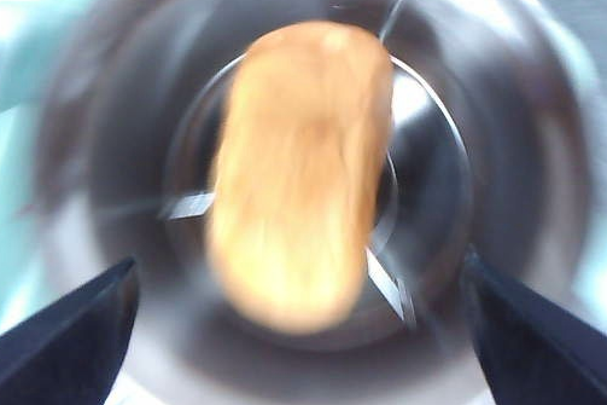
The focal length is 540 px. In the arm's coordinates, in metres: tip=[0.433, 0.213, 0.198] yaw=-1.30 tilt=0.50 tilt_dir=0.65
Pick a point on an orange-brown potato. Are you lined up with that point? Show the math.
Orange-brown potato: pixel (302, 172)
Where the gripper would land: (322, 261)
Error right in the picture: about -0.006 m
Error up in the picture: about 0.024 m
Picture right, in the arm's axes = (cos(yaw), sin(yaw)) = (cos(-1.30), sin(-1.30)) = (0.267, -0.964)
Picture up, in the arm's axes = (-sin(yaw), cos(yaw)) = (0.964, 0.267)
Move = error right * picture right + error up * picture up = -0.006 * (0.267, -0.964) + 0.024 * (0.964, 0.267) = (0.022, 0.012) m
Target = tip + move = (0.433, 0.213) + (0.022, 0.012) = (0.455, 0.225) m
Length of the move = sqrt(0.022^2 + 0.012^2) = 0.025 m
Lined up (within 0.02 m)? 0.025 >= 0.02, so no
